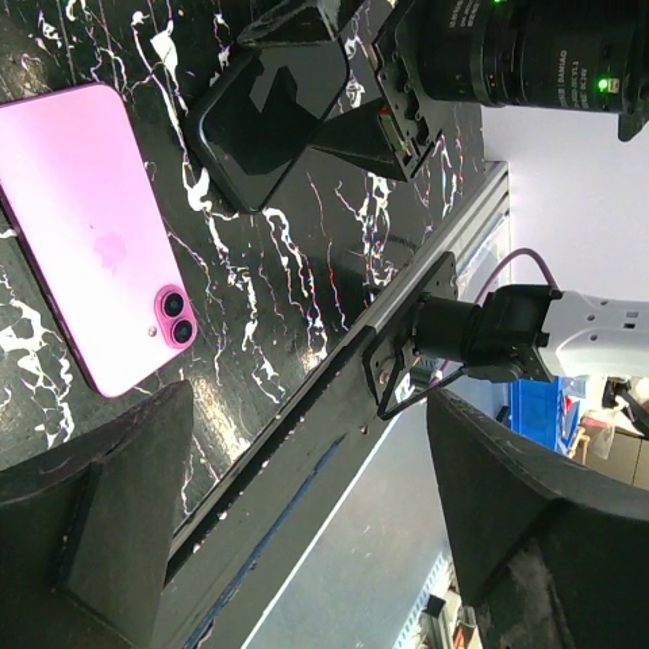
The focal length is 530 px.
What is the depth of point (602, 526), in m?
0.06
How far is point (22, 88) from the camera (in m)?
0.22
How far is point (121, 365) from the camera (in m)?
0.28
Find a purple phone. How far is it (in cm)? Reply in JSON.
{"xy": [61, 154], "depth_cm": 23.3}
